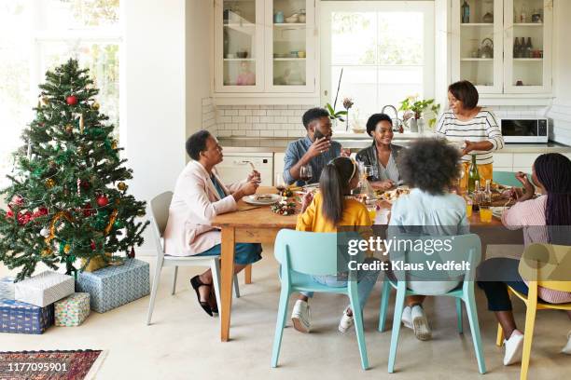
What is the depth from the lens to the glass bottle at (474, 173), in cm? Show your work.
Opposite edges: (474, 154), (473, 192)
Actual span across the view ≈ 23.8 cm
Span in pixels = √((474 − 473)² + (192 − 154)²) = 38 px
Focal length ≈ 700 px
Depth = focal length × actual span ÷ span in pixels = 700 × 23.8 ÷ 38 = 438.4 cm
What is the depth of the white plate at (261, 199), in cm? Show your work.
Opposite edges: (242, 200), (281, 198)
Actual span across the view ≈ 23.5 cm
Span in pixels = √((281 − 242)² + (200 − 198)²) = 39 px
Depth = focal length × actual span ÷ span in pixels = 700 × 23.5 ÷ 39 = 421.8 cm
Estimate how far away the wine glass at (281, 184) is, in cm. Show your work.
Opposite edges: (279, 173), (282, 195)
Actual span across the view ≈ 13.1 cm
Span in pixels = √((282 − 279)² + (195 − 173)²) = 22 px
Depth = focal length × actual span ÷ span in pixels = 700 × 13.1 ÷ 22 = 416.8 cm
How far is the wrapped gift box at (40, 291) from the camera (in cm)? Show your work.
Opposite edges: (15, 299), (74, 277)
Actual span across the view ≈ 37.6 cm
Span in pixels = √((74 − 15)² + (299 − 277)²) = 63 px
Depth = focal length × actual span ÷ span in pixels = 700 × 37.6 ÷ 63 = 417.8 cm
